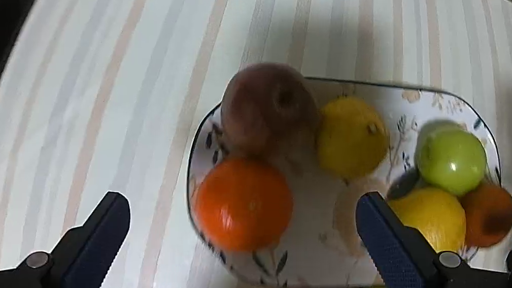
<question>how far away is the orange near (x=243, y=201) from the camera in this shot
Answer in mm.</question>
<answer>180 mm</answer>
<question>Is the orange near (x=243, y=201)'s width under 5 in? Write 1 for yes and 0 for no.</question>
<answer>1</answer>
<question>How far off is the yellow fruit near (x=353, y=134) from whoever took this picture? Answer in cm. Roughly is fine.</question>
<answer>19 cm</answer>
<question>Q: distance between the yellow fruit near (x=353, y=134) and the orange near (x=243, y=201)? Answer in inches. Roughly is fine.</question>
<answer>3 in</answer>
